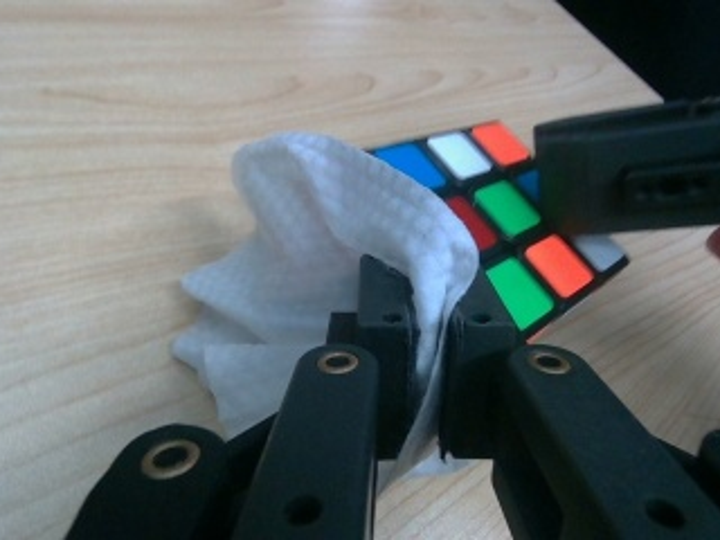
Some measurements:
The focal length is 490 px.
Operator: Is pixel (511, 210) out past 280 millimetres from the camera?
Robot: no
Operator: Is the white wipe at pixel (343, 226) out past 57 millimetres from the camera?
Robot: yes
Operator: Is pixel (451, 167) out past 290 millimetres from the camera?
Robot: no
Operator: Is pixel (667, 334) out past 80 millimetres from the camera?
Robot: yes
Operator: Is pixel (466, 478) out past 200 millimetres from the camera?
Robot: no
Operator: Is pixel (219, 93) out past 400 millimetres from the camera?
Robot: no
Operator: How far from the camera would you say pixel (318, 280) is in millimeters? Spell it out.
Robot: one hundred two millimetres
Operator: Please determine how far apart the white wipe at pixel (343, 226) and pixel (667, 334) are. (in millimeters) Spell it out.
Robot: one hundred eighty-three millimetres
